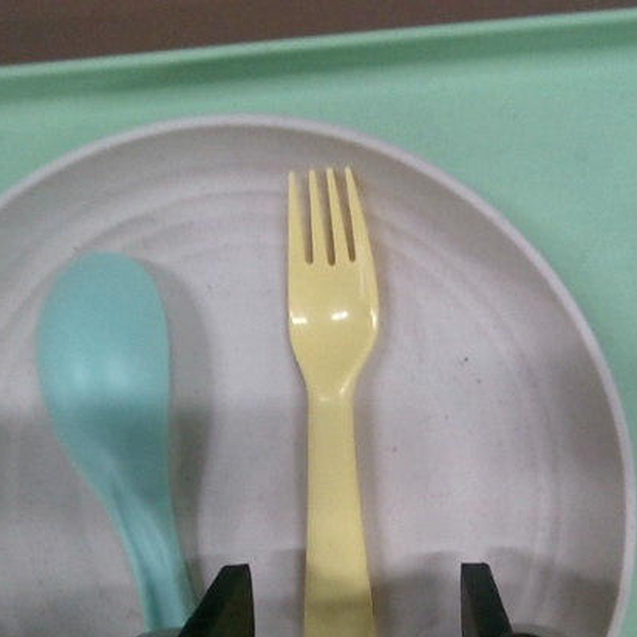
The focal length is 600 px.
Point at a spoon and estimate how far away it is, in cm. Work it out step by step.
Location: (113, 419)
Opposite edges: (64, 447), (169, 438)
Span in the image = sqrt((169 - 64)^2 + (447 - 438)^2) = 105 px
Physical span ≈ 2.7 cm
Distance = focal length * physical span / span in the image = 600 * 2.7 / 105 = 15.4 cm
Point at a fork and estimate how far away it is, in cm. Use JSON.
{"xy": [334, 447], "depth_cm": 16.7}
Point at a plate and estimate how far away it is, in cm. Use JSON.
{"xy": [515, 447], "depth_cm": 17.3}
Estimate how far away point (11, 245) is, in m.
0.157
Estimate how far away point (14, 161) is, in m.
0.178
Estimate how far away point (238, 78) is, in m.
0.173
